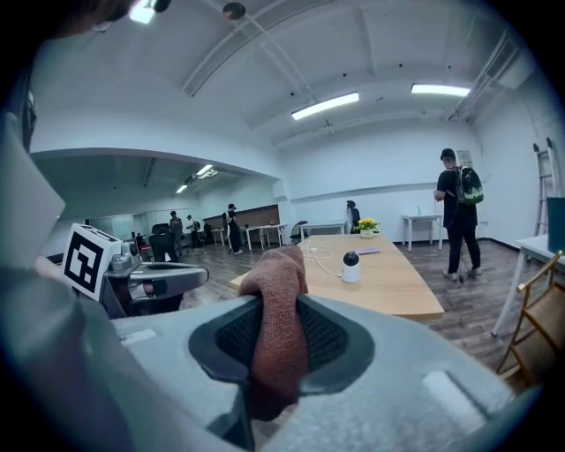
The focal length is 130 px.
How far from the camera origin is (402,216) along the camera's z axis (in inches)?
101.26

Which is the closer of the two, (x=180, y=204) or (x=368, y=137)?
(x=368, y=137)

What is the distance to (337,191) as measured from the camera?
3243mm

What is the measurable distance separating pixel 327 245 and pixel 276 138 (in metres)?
3.541

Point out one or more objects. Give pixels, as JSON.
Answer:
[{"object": "reddish-brown cloth", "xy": [275, 287]}]

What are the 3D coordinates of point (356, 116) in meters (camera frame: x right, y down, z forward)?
(1.645, -2.505, 2.301)

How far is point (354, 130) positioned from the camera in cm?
271.0

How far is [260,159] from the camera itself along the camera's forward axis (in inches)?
117.15

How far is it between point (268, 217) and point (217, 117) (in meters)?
3.128

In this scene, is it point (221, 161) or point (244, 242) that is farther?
point (244, 242)

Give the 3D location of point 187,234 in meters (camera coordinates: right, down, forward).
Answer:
(-4.498, 0.349, 5.445)

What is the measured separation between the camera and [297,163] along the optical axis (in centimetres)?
363.6

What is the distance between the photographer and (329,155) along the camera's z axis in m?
3.160

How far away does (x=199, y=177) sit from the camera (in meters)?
3.958

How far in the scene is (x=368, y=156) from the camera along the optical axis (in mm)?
2697

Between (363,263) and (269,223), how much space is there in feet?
12.987

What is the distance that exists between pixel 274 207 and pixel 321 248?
11.299ft
